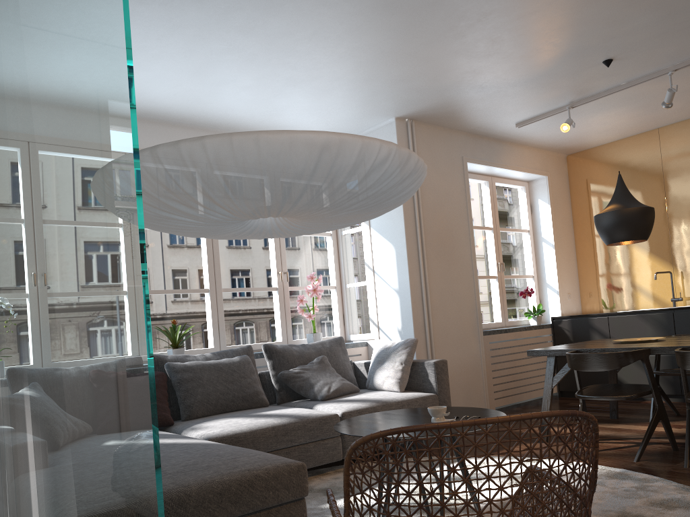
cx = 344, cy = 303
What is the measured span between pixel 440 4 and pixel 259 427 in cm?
270

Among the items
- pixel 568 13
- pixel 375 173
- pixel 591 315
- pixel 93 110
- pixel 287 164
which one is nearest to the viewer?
pixel 93 110

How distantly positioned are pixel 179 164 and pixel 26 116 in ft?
2.52

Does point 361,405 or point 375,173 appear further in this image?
point 361,405

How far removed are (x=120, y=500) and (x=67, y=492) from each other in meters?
0.32

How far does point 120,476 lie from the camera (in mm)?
923

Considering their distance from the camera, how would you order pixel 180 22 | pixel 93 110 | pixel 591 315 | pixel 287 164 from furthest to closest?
pixel 591 315, pixel 180 22, pixel 287 164, pixel 93 110

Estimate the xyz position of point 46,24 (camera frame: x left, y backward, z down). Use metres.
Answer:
(0.58, -1.16, -0.54)

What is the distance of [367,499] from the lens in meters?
3.26

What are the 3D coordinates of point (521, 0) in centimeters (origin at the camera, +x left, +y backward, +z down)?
(-103, -350, -178)

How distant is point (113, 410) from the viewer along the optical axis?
0.94 meters

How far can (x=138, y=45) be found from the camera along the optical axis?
144 inches

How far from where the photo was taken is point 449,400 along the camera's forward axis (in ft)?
15.1

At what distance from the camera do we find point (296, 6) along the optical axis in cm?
336

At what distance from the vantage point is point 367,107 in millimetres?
5006

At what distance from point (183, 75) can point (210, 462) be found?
9.22ft

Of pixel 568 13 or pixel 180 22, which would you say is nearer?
pixel 180 22

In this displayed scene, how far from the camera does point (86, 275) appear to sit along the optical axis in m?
1.02

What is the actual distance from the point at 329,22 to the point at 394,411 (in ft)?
7.64

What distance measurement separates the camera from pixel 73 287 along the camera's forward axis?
1082 millimetres

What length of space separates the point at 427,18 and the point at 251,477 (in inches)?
113

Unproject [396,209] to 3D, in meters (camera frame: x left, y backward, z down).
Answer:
(-0.46, -5.34, -0.85)

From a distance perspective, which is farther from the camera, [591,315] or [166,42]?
[591,315]
